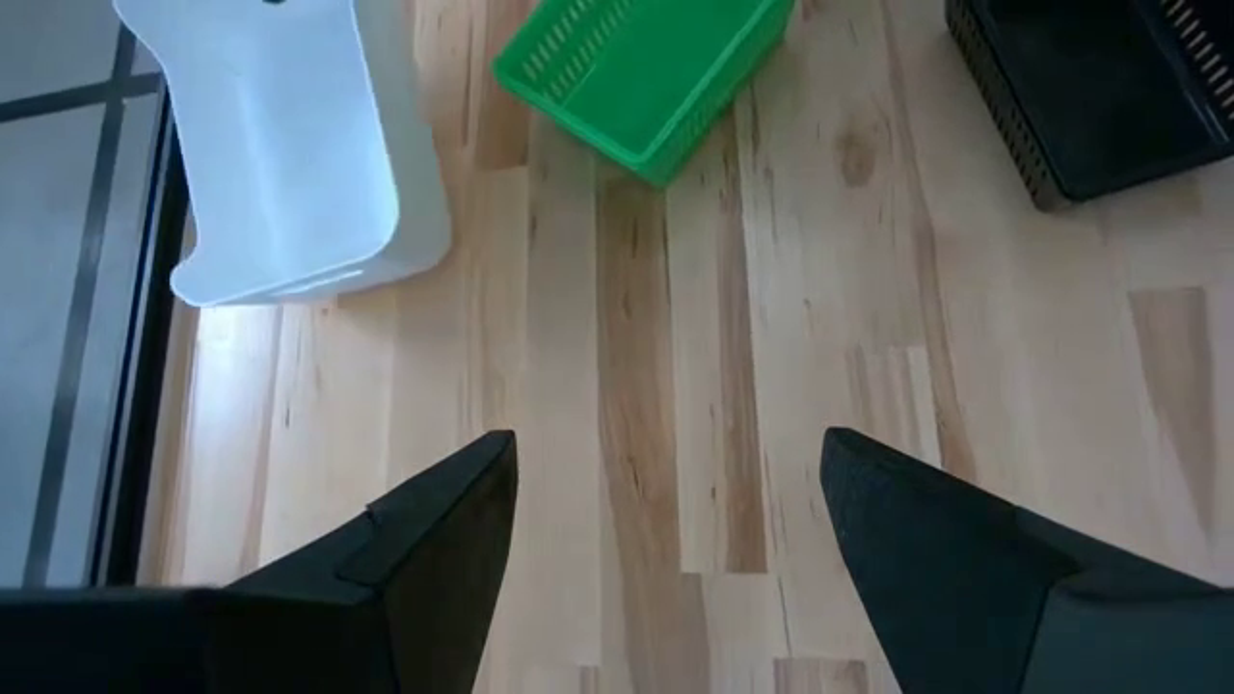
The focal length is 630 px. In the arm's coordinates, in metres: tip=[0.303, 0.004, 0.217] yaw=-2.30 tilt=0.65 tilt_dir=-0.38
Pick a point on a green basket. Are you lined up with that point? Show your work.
Green basket: pixel (631, 68)
Where the gripper would land if lowered straight down: (754, 496)
Error right in the image ~ -0.061 m
Error up in the image ~ 0.265 m
Image right, in the arm's axes = (cos(yaw), sin(yaw)) = (cos(-2.30), sin(-2.30)) = (-0.666, -0.746)
Image up, in the arm's axes = (-sin(yaw), cos(yaw)) = (0.746, -0.666)
Move = error right * image right + error up * image up = -0.061 * (-0.666, -0.746) + 0.265 * (0.746, -0.666) = (0.238, -0.131) m
Goal = tip + move = (0.303, 0.004) + (0.238, -0.131) = (0.541, -0.127) m
Length of the move = sqrt(0.238**2 + (-0.131)**2) = 0.272 m
Lined up (within 0.02 m)? 0.272 >= 0.02, so no
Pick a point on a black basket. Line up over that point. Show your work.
Black basket: pixel (1103, 74)
Where the gripper would land if lowered straight down: (754, 496)
Error right in the image ~ 0.194 m
Error up in the image ~ 0.214 m
Image right, in the arm's axes = (cos(yaw), sin(yaw)) = (cos(-2.30), sin(-2.30)) = (-0.666, -0.746)
Image up, in the arm's axes = (-sin(yaw), cos(yaw)) = (0.746, -0.666)
Move = error right * image right + error up * image up = 0.194 * (-0.666, -0.746) + 0.214 * (0.746, -0.666) = (0.030, -0.287) m
Goal = tip + move = (0.303, 0.004) + (0.030, -0.287) = (0.333, -0.283) m
Length of the move = sqrt(0.030**2 + (-0.287)**2) = 0.289 m
Lined up before moving (within 0.02 m)? 0.289 >= 0.02, so no
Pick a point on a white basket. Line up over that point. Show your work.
White basket: pixel (305, 137)
Where the gripper would land if lowered straight down: (754, 496)
Error right in the image ~ -0.281 m
Error up in the image ~ 0.237 m
Image right, in the arm's axes = (cos(yaw), sin(yaw)) = (cos(-2.30), sin(-2.30)) = (-0.666, -0.746)
Image up, in the arm's axes = (-sin(yaw), cos(yaw)) = (0.746, -0.666)
Move = error right * image right + error up * image up = -0.281 * (-0.666, -0.746) + 0.237 * (0.746, -0.666) = (0.364, 0.052) m
Goal = tip + move = (0.303, 0.004) + (0.364, 0.052) = (0.667, 0.056) m
Length of the move = sqrt(0.364**2 + 0.052**2) = 0.368 m
Lined up before moving (within 0.02 m)? 0.368 >= 0.02, so no
